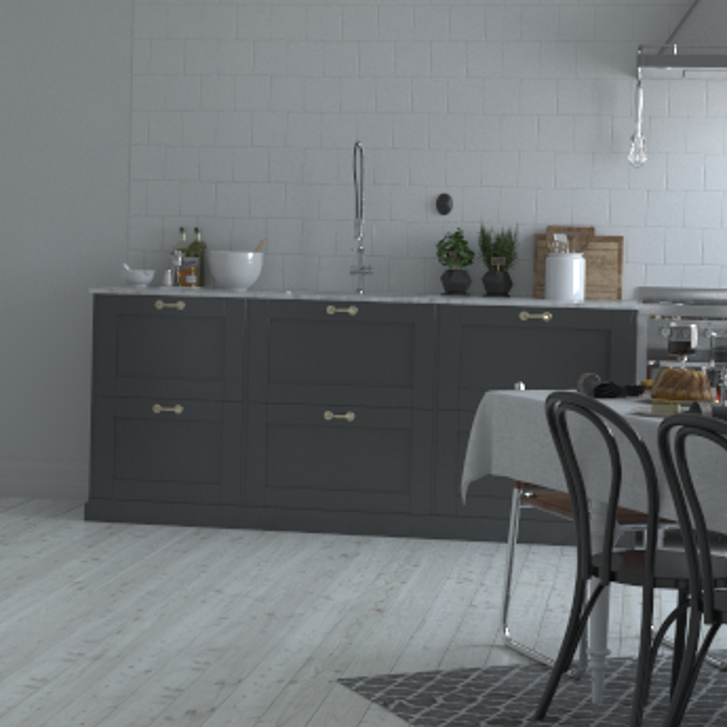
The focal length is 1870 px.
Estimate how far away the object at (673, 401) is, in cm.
530.4
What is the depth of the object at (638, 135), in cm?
834.8
